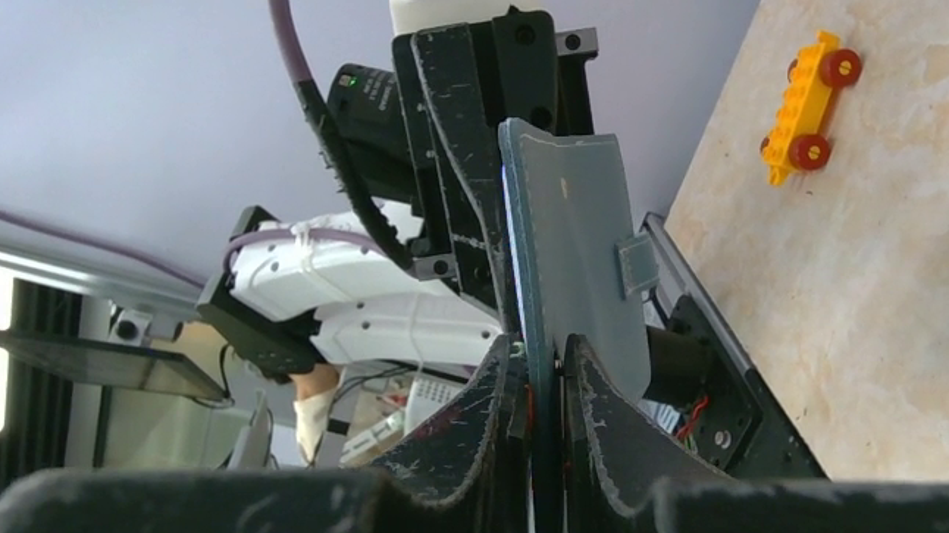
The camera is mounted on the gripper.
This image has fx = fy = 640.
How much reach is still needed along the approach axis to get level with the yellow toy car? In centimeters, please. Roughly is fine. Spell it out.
twenty-nine centimetres
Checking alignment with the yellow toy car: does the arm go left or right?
right
